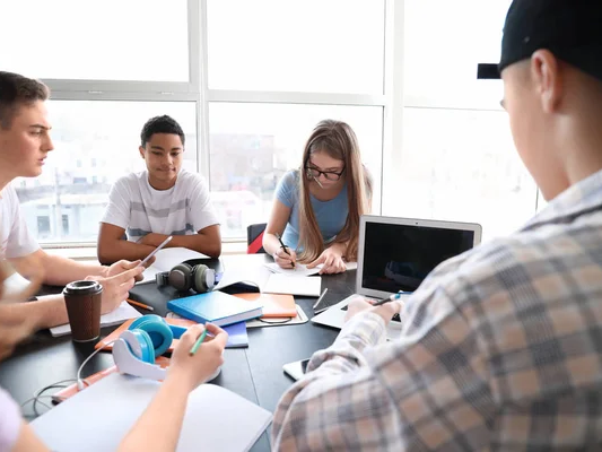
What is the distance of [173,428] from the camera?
0.72 m

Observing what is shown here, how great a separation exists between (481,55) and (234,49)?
6.14 feet

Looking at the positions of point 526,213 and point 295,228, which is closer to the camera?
point 295,228

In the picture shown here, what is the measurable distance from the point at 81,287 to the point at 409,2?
313 cm

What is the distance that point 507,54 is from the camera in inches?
24.1

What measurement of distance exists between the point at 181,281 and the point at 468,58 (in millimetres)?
2985

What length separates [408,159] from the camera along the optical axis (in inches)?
141

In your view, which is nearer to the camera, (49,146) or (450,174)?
(49,146)

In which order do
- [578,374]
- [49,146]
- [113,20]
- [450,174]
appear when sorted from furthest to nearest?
[450,174], [113,20], [49,146], [578,374]

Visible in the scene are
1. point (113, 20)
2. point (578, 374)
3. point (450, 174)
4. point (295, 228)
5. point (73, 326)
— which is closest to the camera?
point (578, 374)

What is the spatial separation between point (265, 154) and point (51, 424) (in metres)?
2.67

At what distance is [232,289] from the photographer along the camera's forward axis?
5.20ft

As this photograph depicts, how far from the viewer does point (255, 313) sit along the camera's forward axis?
1332 mm

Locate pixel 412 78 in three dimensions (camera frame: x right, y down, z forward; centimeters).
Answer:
(83, -110, 348)

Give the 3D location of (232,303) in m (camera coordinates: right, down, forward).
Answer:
(-0.20, 0.23, 1.37)

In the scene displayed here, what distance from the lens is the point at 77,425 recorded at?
805 mm

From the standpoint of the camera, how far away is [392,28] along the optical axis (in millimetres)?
3347

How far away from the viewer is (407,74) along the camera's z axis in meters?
3.46

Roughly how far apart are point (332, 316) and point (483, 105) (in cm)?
293

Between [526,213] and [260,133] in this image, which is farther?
[526,213]

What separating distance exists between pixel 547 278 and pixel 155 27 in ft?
10.5

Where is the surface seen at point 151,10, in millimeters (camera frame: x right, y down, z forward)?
(-985, -1422, 3060)

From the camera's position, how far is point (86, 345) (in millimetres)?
1142
